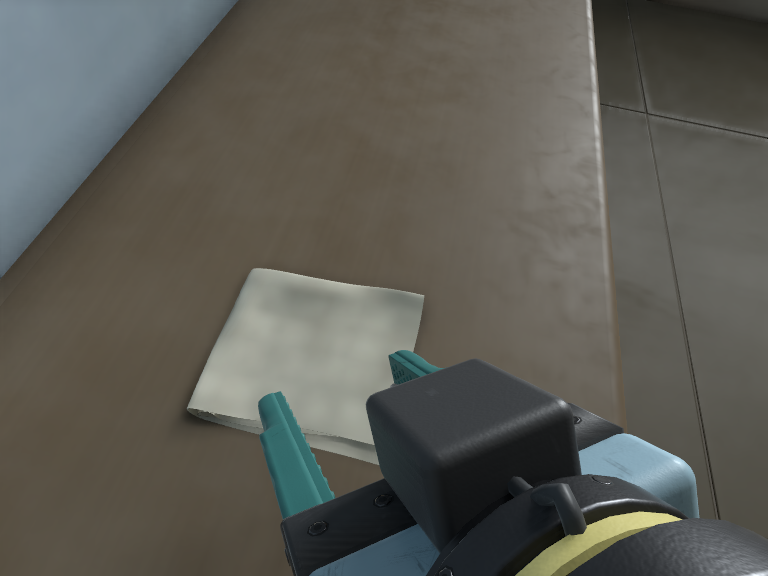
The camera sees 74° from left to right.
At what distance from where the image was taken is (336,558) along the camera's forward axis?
0.327 feet

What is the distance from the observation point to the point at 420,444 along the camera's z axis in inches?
3.59

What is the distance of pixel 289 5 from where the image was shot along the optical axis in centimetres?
54.0

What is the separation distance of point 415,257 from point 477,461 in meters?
0.265

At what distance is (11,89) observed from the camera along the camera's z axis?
0.942ft

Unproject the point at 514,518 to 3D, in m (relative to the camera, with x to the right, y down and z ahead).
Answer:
(0.021, 0.037, 0.081)

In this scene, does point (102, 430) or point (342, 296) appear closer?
point (102, 430)

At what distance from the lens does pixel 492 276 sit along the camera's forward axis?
0.345 metres

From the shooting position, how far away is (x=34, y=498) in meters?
0.239

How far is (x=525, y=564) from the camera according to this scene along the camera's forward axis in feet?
0.249

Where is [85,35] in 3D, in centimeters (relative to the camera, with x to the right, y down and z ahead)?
(-19.5, -16.5, 33.4)

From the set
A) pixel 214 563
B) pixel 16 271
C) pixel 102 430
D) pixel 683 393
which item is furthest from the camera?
pixel 683 393

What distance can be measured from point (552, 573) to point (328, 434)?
208 mm

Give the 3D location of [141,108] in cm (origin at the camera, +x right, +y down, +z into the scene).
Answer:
(-19.6, -14.5, 41.2)

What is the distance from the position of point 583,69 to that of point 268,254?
387 millimetres

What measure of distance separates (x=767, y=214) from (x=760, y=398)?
0.380 meters

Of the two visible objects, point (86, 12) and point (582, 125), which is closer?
point (86, 12)

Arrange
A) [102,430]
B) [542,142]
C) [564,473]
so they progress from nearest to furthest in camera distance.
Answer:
[564,473], [102,430], [542,142]

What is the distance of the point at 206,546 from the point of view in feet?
0.768

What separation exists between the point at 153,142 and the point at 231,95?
0.274 feet

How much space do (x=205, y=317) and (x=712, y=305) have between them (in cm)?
71.7

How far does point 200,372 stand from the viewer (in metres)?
0.284

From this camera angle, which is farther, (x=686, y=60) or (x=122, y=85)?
(x=686, y=60)
